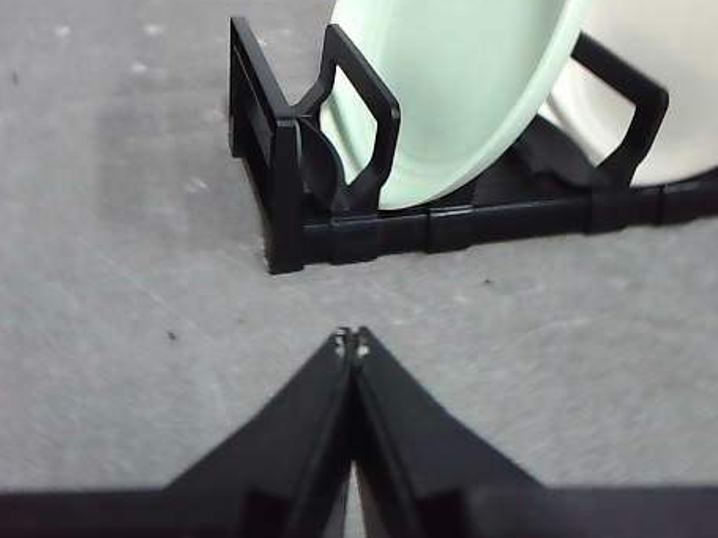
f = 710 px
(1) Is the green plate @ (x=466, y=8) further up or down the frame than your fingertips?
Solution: up
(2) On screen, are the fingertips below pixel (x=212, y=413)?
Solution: no
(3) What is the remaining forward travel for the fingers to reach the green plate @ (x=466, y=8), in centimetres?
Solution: 25.1
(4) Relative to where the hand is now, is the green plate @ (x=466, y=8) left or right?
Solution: right
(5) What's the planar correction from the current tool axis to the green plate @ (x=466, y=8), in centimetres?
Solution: 5.7 right and 4.0 up
